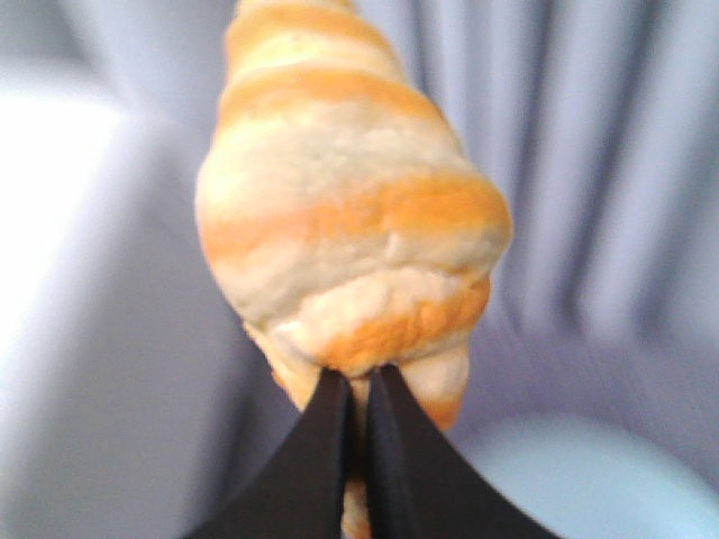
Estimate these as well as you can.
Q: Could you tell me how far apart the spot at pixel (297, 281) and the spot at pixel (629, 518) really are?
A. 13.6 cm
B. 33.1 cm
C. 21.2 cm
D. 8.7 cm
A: B. 33.1 cm
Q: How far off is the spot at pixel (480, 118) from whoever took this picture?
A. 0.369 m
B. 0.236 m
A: A. 0.369 m
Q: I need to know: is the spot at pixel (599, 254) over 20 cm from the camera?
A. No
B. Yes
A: B. Yes
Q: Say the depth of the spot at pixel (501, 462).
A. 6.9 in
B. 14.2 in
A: B. 14.2 in
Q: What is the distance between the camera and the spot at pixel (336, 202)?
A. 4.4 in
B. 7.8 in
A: A. 4.4 in
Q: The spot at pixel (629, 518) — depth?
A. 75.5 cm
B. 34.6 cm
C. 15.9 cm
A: B. 34.6 cm
